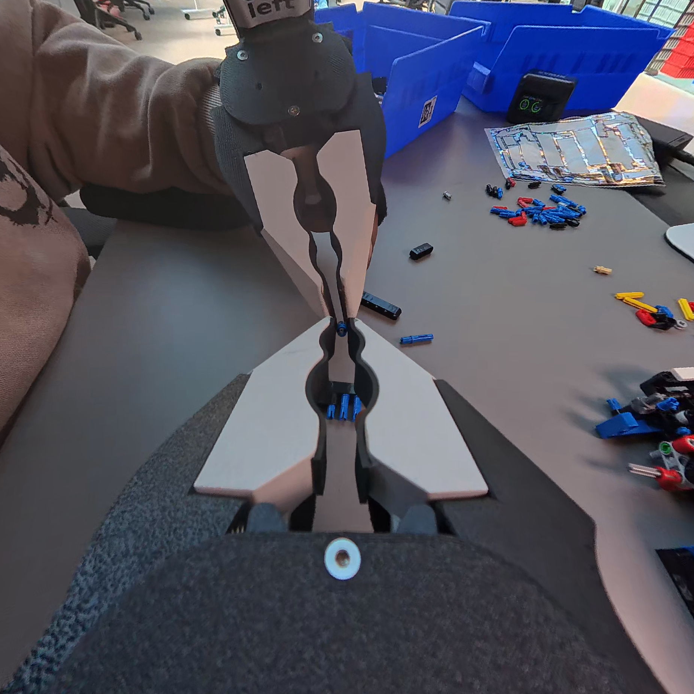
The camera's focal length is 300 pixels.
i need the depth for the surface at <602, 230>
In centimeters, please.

32.3

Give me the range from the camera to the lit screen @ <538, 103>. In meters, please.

0.456

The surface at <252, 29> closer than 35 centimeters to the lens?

yes

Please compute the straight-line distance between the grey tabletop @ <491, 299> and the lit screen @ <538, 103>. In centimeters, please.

41.8

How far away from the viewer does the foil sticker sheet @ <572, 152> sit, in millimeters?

414

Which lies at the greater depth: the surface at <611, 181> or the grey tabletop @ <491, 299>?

surface at <611, 181>

